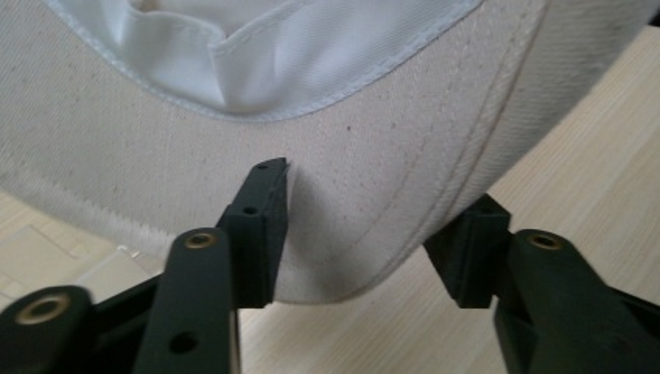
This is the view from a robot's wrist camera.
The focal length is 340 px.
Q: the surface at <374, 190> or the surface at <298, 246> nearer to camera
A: The surface at <374, 190>.
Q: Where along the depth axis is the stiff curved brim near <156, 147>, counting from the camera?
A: 14.0 centimetres.
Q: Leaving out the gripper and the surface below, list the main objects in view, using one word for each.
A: hat
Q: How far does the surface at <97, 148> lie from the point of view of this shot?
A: 14.0 centimetres.
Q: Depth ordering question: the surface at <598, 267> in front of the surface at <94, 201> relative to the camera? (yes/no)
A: No.
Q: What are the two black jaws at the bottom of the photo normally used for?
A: gripping and holding objects
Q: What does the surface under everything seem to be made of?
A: It seems to be made of pale wood or a wood-look material.
